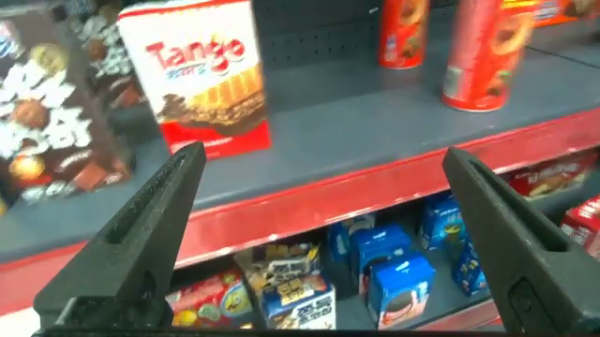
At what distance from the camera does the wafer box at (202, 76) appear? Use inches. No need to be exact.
10 inches
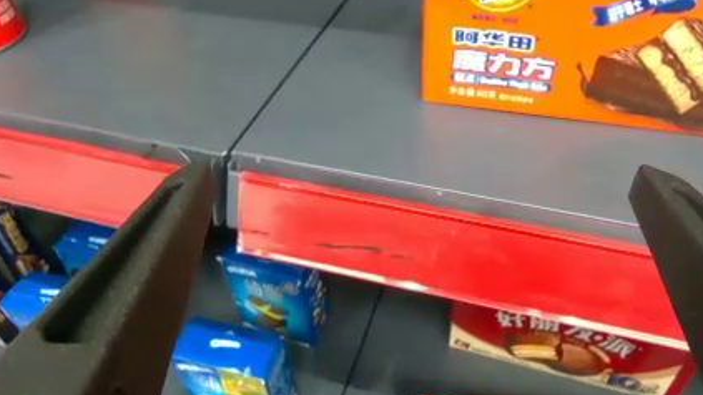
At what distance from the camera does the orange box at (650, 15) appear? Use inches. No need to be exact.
9 inches
